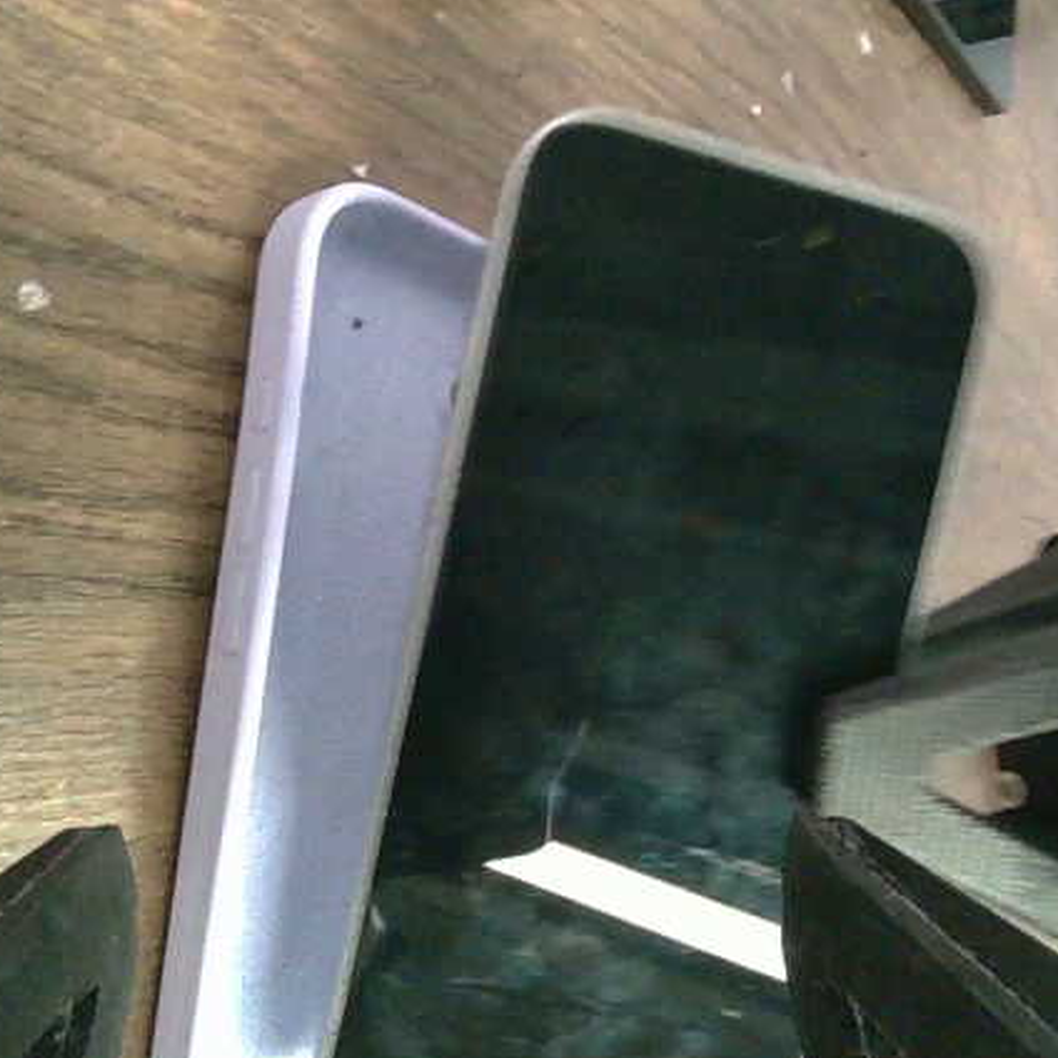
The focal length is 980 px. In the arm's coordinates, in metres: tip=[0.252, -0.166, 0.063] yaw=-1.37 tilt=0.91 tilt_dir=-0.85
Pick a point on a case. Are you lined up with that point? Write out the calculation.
Case: pixel (305, 742)
Where the gripper would land if lowered vertically: (152, 774)
Error right in the picture ≈ 0.025 m
Error up in the picture ≈ 0.000 m
Picture right, in the arm's axes = (cos(yaw), sin(yaw)) = (cos(-1.37), sin(-1.37)) = (0.199, -0.980)
Picture up, in the arm's axes = (-sin(yaw), cos(yaw)) = (0.980, 0.199)
Move = error right × picture right + error up × picture up = 0.025 × (0.199, -0.980) + 0.000 × (0.980, 0.199) = (0.005, -0.025) m
New position = tip + move = (0.252, -0.166) + (0.005, -0.025) = (0.257, -0.191) m
Length of the move = √(0.005² + (-0.025)²) = 0.025 m
Lined up (within 0.02 m)? 0.025 ≥ 0.02, so no
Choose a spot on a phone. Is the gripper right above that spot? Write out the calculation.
Phone: pixel (704, 517)
Where the gripper would land if lowered vertically: (152, 774)
Error right in the picture ≈ 0.045 m
Error up in the picture ≈ 0.035 m
Picture right, in the arm's axes = (cos(yaw), sin(yaw)) = (cos(-1.37), sin(-1.37)) = (0.199, -0.980)
Picture up, in the arm's axes = (-sin(yaw), cos(yaw)) = (0.980, 0.199)
Move = error right × picture right + error up × picture up = 0.045 × (0.199, -0.980) + 0.035 × (0.980, 0.199) = (0.043, -0.037) m
New position = tip + move = (0.252, -0.166) + (0.043, -0.037) = (0.295, -0.203) m
Length of the move = √(0.043² + (-0.037)²) = 0.057 m
Lined up (within 0.02 m)? 0.057 ≥ 0.02, so no
